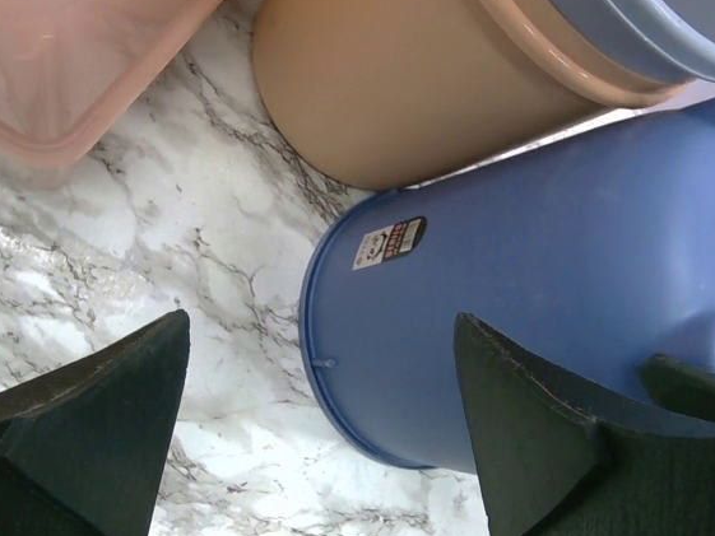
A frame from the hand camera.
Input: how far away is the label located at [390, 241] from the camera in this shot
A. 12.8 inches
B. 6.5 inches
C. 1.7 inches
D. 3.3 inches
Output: A.
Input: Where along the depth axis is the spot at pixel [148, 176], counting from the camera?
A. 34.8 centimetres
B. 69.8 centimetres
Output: A.
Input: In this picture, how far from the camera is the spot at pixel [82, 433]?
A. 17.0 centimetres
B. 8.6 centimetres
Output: B.
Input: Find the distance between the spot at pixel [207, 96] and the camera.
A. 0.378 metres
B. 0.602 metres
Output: A.
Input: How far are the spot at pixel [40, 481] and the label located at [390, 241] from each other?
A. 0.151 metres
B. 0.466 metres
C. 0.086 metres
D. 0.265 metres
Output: D.
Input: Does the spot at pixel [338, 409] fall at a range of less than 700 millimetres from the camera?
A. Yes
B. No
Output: A.
